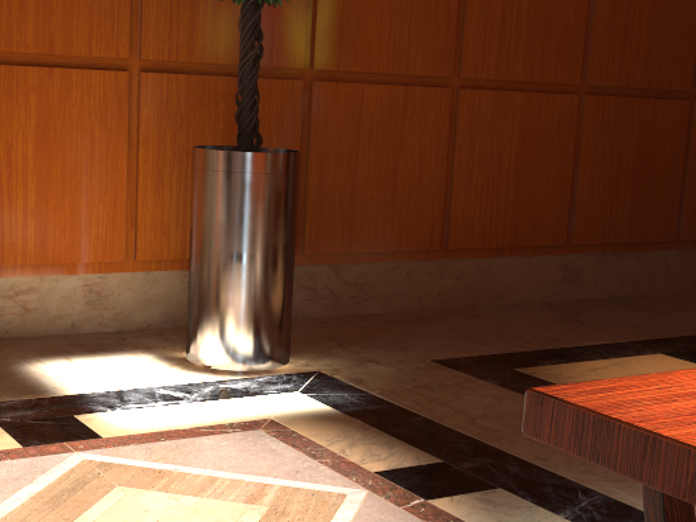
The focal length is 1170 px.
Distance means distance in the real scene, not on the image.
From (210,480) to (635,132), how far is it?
384cm

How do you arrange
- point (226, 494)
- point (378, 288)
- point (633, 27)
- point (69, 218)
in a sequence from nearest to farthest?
point (226, 494), point (69, 218), point (378, 288), point (633, 27)

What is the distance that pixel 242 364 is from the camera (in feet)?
13.8

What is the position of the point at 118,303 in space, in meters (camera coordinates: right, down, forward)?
(-0.94, 0.17, 4.73)

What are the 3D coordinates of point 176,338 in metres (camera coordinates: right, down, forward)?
(-0.69, 0.31, 4.66)

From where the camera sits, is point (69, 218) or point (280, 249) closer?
point (280, 249)

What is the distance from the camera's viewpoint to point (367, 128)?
523 centimetres

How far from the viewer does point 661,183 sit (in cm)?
632

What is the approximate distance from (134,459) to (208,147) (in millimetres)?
1577

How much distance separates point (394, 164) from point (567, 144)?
3.45 ft

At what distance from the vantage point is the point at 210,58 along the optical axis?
15.6ft

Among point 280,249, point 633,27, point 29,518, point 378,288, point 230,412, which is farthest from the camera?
point 633,27

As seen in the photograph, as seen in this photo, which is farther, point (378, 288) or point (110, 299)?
point (378, 288)

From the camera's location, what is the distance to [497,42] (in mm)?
5561

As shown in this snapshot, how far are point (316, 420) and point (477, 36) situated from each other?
99.0 inches

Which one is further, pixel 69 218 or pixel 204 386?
pixel 69 218

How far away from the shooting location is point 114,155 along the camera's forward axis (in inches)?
181

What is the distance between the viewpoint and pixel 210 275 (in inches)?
164

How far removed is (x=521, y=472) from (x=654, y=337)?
7.26ft

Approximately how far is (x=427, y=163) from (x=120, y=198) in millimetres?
1519

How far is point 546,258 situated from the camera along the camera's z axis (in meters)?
6.00

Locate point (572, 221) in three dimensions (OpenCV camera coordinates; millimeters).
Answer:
(1137, -199, 6032)

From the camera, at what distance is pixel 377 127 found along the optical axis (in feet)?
17.3
